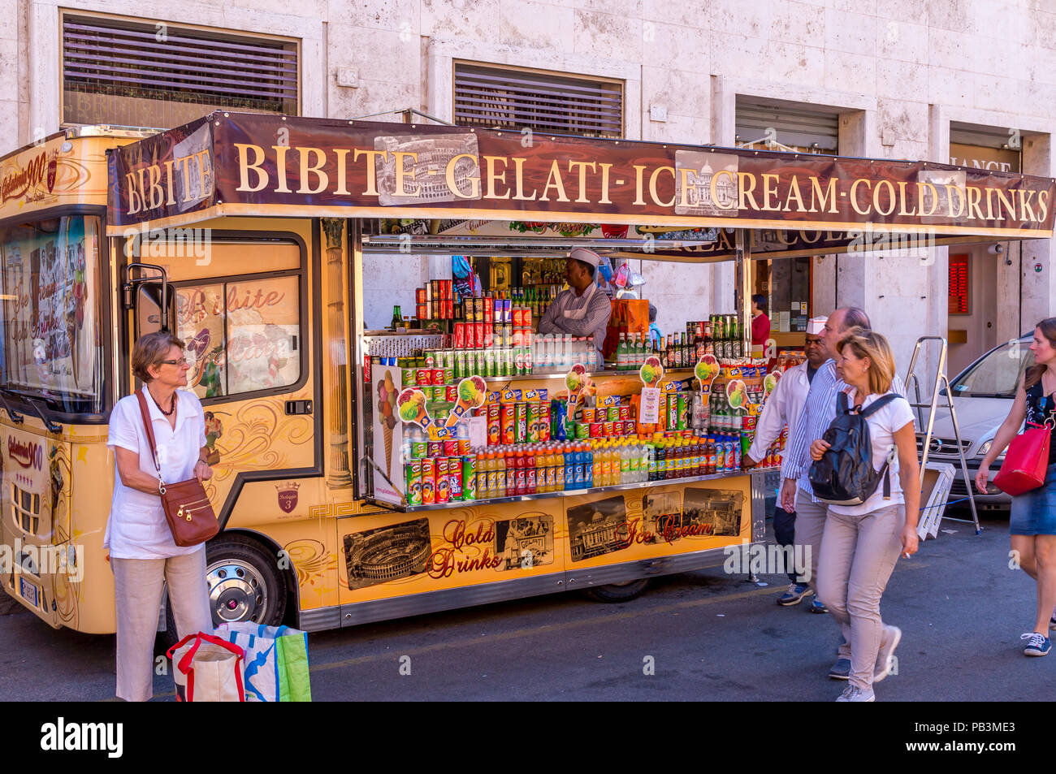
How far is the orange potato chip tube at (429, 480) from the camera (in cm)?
618.0
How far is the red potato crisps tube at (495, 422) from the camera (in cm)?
669.9
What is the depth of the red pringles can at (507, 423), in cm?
673.8
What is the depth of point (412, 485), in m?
6.109
